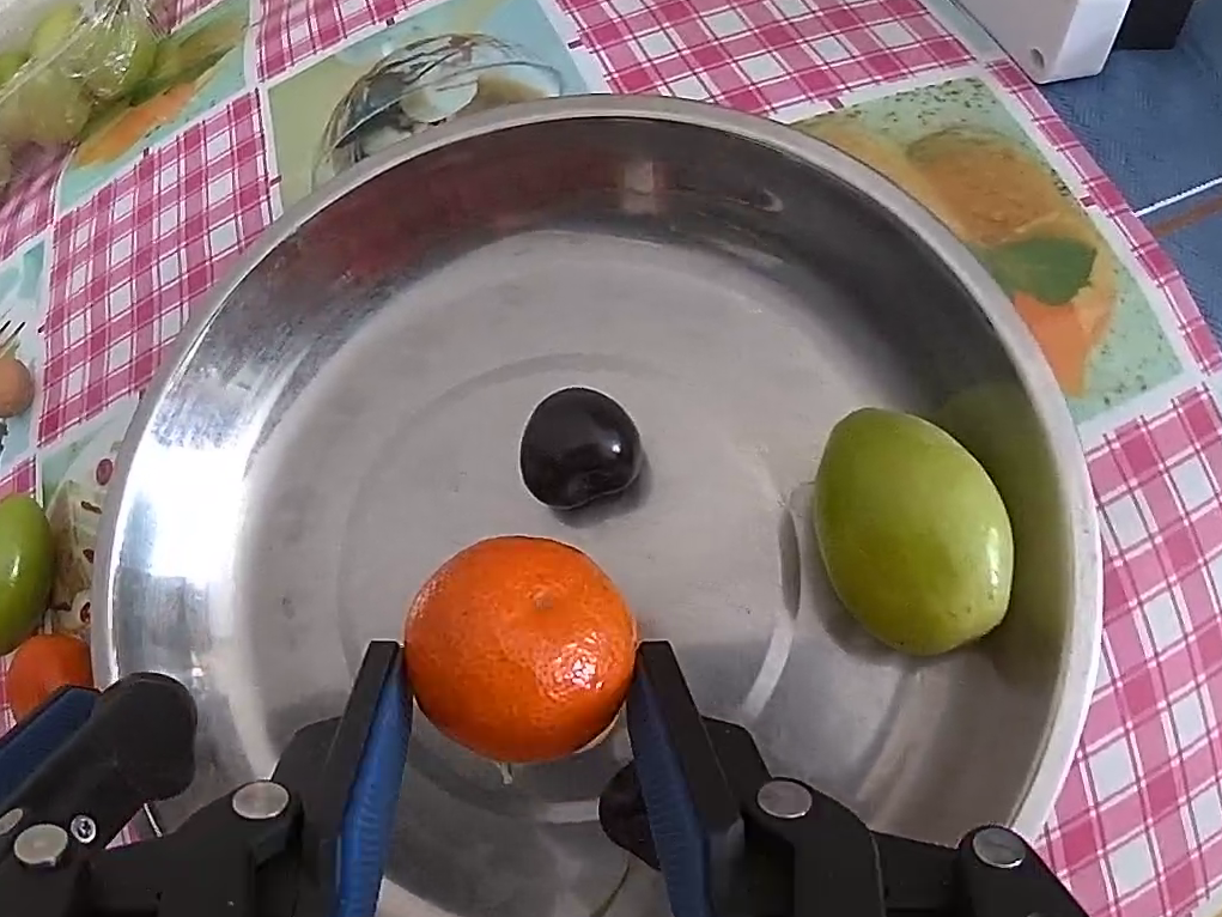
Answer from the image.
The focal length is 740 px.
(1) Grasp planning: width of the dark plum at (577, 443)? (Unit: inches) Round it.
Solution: Approx. 1 in.
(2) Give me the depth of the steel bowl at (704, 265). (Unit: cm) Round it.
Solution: Approx. 18 cm.
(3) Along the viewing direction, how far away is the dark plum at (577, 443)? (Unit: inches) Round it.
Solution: Approx. 6 in.
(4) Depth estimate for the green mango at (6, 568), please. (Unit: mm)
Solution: Approx. 199 mm.
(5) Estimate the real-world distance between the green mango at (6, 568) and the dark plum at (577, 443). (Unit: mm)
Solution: Approx. 189 mm.
